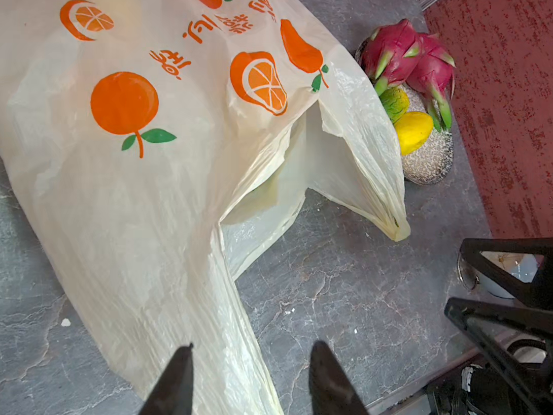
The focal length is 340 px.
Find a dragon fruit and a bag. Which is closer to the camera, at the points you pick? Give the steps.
Dragon fruit: pixel (392, 49), depth ≈ 53.4 cm
Bag: pixel (166, 95), depth ≈ 22.9 cm
Comparison: 22.9 < 53.4
Answer: bag
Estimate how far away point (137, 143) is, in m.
0.213
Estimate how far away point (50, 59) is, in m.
0.229
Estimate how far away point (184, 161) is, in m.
0.210
